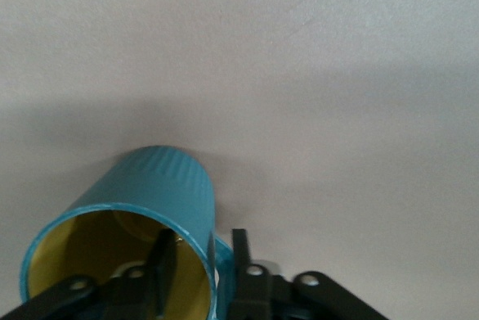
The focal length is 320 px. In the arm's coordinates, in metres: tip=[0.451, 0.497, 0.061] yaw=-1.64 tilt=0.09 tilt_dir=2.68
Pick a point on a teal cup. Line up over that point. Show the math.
Teal cup: pixel (160, 191)
Going straight down, the gripper lands at: (209, 203)
Offset right in the image ≈ -0.017 m
Offset up in the image ≈ 0.035 m
Image right, in the arm's axes = (cos(yaw), sin(yaw)) = (cos(-1.64), sin(-1.64)) = (-0.069, -0.998)
Image up, in the arm's axes = (-sin(yaw), cos(yaw)) = (0.998, -0.069)
Move = offset right × image right + offset up × image up = -0.017 × (-0.069, -0.998) + 0.035 × (0.998, -0.069) = (0.036, 0.015) m
Goal = tip + move = (0.451, 0.497) + (0.036, 0.015) = (0.487, 0.512) m
Distance to move = √(0.036² + 0.015²) = 0.039 m
Already lined up (within 0.02 m)? 0.039 ≥ 0.02, so no
